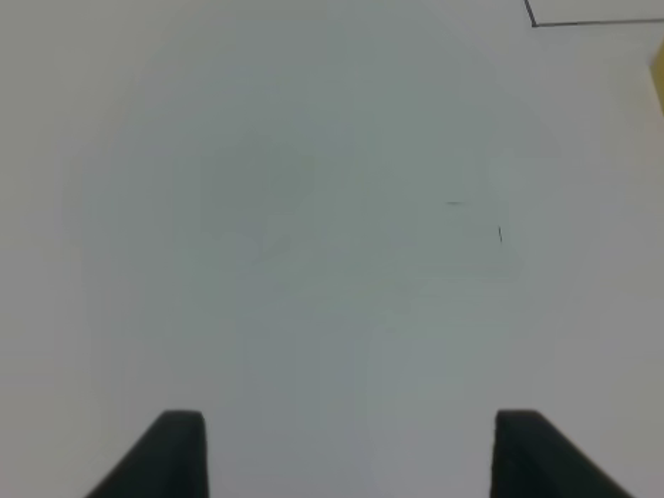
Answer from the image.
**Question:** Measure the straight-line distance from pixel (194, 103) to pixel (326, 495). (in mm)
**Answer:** 200 mm

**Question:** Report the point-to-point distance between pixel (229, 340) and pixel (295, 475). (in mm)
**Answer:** 58 mm

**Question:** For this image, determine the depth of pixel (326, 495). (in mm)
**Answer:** 285 mm

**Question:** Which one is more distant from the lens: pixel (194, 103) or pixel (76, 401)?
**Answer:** Pixel (194, 103)

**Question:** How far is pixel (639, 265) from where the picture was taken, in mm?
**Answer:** 349 mm

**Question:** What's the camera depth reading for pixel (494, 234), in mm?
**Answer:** 357 mm

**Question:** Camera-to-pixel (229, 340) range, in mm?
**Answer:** 322 mm

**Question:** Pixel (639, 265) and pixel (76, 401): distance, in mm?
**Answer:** 222 mm

